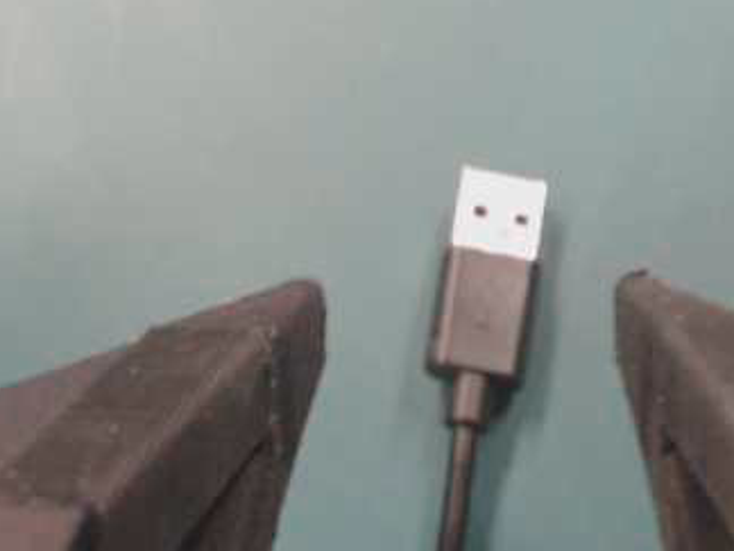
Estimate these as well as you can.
**Question:** How far does the spot at (497, 341) lie from the point of view of this shot? Answer in centimetres. Roughly is fine.
**Answer:** 16

**Question:** Depth of the spot at (55, 143) from the viewer? Answer in centimetres. Roughly is fine.
**Answer:** 18

**Question:** i need the depth for the spot at (608, 162)
Answer in centimetres. Roughly is fine.
**Answer:** 17

**Question:** If I'm looking through this camera, how far away is the spot at (717, 284)? Answer in centimetres. Roughly is fine.
**Answer:** 17

**Question:** the depth at the spot at (116, 12)? Answer in centimetres. Roughly is fine.
**Answer:** 18

**Question:** What depth does the camera see the spot at (388, 89) at? Answer in centimetres. Roughly is fine.
**Answer:** 18

